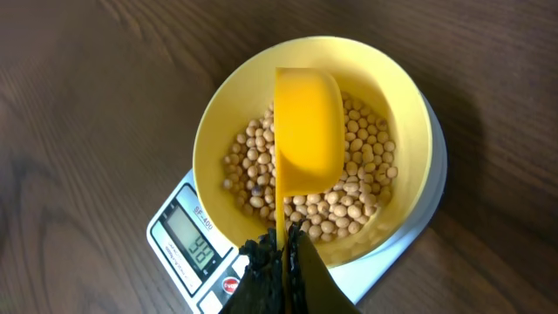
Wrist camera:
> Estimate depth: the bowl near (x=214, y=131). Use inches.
roughly 7.1 in
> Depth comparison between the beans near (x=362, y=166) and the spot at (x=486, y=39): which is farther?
the spot at (x=486, y=39)
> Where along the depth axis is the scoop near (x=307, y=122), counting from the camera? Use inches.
roughly 4.6 in
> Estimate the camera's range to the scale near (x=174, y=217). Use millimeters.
roughly 228 mm
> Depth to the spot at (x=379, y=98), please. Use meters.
roughly 0.156 m
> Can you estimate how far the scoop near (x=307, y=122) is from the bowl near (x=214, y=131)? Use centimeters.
roughly 8.2 cm
